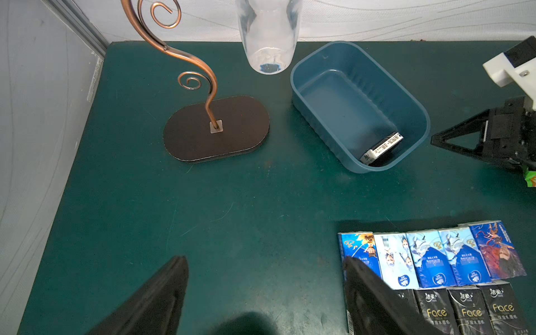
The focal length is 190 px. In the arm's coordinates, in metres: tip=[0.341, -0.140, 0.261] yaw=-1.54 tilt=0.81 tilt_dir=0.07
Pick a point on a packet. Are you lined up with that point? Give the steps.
Packet: pixel (381, 148)
Where the gripper would land if lowered vertically: (270, 244)
Gap right in the picture ≈ 0.197 m
Gap up in the picture ≈ 0.149 m
Picture right, in the arm's axes = (cos(yaw), sin(yaw)) = (cos(-1.54), sin(-1.54)) = (0.031, -1.000)
Picture up, in the arm's axes = (-sin(yaw), cos(yaw)) = (1.000, 0.031)
Move = gap right · picture right + gap up · picture up = 0.197 · (0.031, -1.000) + 0.149 · (1.000, 0.031) = (0.155, -0.192) m
New position = tip + move = (0.341, -0.140) + (0.155, -0.192) = (0.496, -0.332) m
Distance to move = √(0.155² + (-0.192)²) = 0.247 m
Lined up (within 0.02 m)? 0.247 ≥ 0.02, so no
